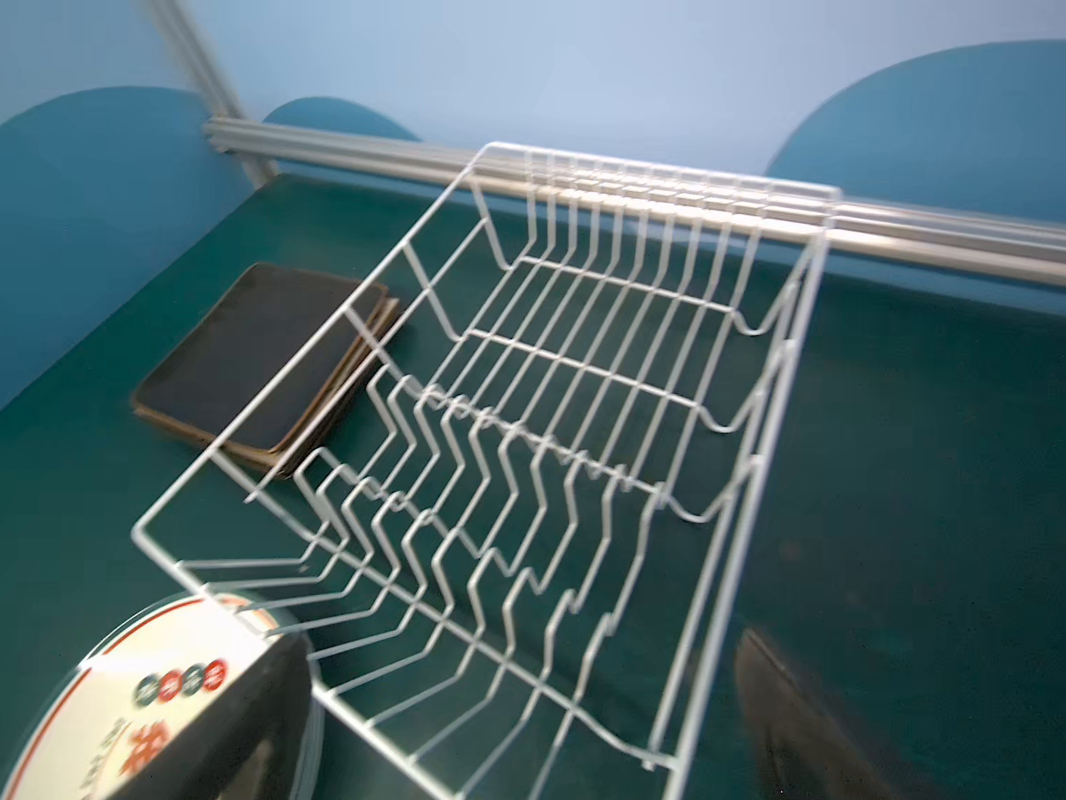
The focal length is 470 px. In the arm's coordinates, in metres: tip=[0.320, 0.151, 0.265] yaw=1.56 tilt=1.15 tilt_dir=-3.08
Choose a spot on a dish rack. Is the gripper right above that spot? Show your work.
Dish rack: pixel (553, 444)
Going straight down, the gripper lands at: (577, 754)
Gap right in the picture: about -0.002 m
Gap up in the picture: about 0.196 m
Picture right, in the arm's axes = (cos(yaw), sin(yaw)) = (cos(1.56), sin(1.56)) = (0.011, 1.000)
Picture up, in the arm's axes = (-sin(yaw), cos(yaw)) = (-1.000, 0.011)
Move = gap right * picture right + gap up * picture up = -0.002 * (0.011, 1.000) + 0.196 * (-1.000, 0.011) = (-0.196, 0.000) m
Goal = tip + move = (0.320, 0.151) + (-0.196, 0.000) = (0.124, 0.151) m
Length of the move = sqrt((-0.196)^2 + 0.000^2) = 0.196 m
Lined up (within 0.02 m)? 0.196 >= 0.02, so no
